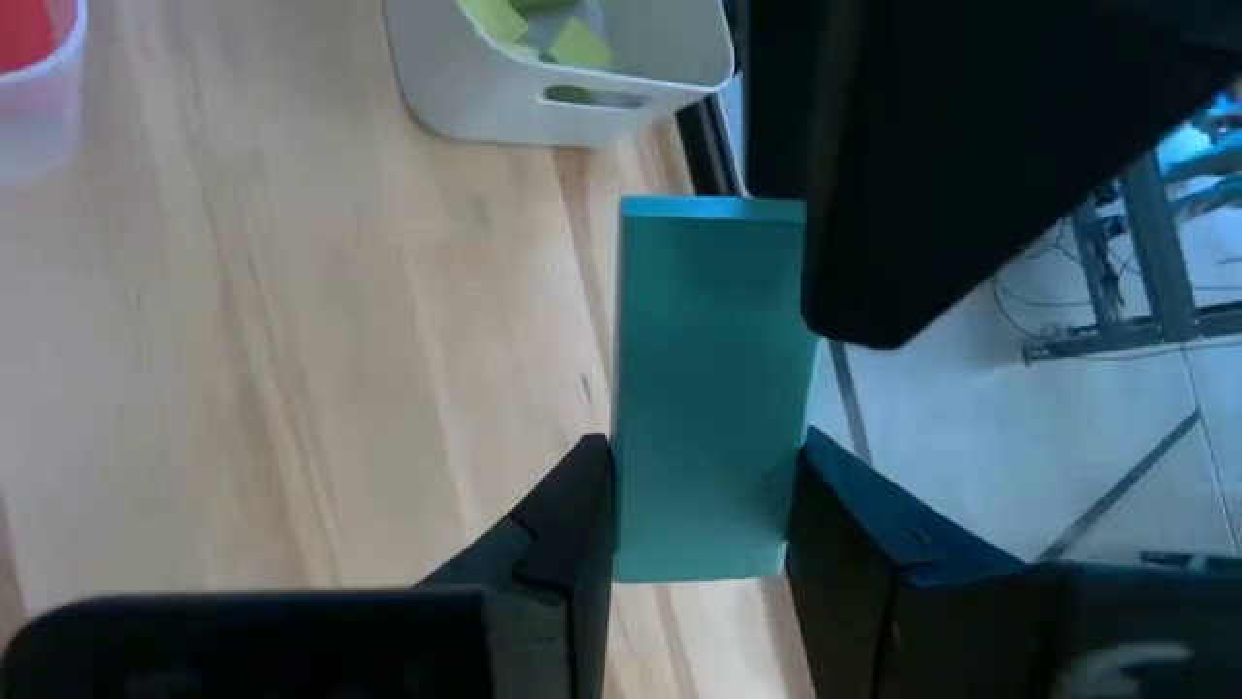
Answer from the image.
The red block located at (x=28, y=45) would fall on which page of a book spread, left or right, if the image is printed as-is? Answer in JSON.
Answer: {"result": "left"}
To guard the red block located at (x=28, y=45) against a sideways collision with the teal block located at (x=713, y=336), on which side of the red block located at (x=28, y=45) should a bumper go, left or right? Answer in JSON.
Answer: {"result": "right"}
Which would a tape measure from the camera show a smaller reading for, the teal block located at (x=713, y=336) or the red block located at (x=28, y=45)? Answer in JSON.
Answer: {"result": "the teal block"}
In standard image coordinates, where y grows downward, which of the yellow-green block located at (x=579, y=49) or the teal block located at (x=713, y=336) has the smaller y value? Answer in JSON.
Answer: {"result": "the yellow-green block"}
